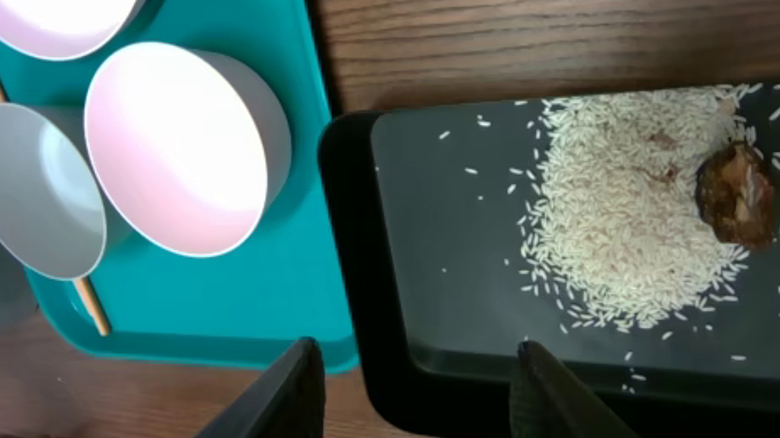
Along whichever side is longest, how long is the small brown food scrap located at 733,195?

~1.6 inches.

